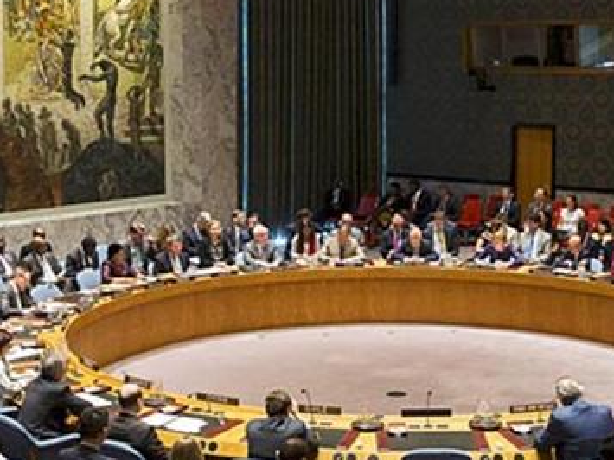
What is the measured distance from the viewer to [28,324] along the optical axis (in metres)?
13.4

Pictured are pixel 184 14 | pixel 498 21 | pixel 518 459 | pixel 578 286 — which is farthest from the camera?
pixel 498 21

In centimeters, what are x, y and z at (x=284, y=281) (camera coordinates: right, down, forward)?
(-27, 62, 1702)

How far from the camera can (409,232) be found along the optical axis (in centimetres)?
1791

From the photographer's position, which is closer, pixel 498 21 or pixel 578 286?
pixel 578 286

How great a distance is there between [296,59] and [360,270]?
8.23 metres

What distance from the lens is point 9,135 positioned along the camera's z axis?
19.2 meters

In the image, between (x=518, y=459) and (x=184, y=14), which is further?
(x=184, y=14)

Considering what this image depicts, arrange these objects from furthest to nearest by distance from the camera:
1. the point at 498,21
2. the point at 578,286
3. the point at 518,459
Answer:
the point at 498,21 → the point at 578,286 → the point at 518,459

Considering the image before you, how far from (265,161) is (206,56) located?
9.53ft

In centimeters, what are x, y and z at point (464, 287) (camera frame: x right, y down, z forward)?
(193, 71, 1714)

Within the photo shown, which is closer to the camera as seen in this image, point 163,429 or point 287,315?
point 163,429

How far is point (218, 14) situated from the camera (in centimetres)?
2199

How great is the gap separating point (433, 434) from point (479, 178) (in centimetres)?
1681

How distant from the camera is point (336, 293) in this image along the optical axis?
56.8 ft

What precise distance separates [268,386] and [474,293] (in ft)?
12.8

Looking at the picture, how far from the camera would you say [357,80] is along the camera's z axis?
26.1m

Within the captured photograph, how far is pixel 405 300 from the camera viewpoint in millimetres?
17382

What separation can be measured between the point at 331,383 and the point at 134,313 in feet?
8.10

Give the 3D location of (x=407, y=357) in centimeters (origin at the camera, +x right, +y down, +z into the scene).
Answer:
(112, 142, 1556)

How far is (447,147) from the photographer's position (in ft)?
87.2

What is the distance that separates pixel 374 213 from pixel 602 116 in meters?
4.31

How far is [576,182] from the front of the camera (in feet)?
80.6
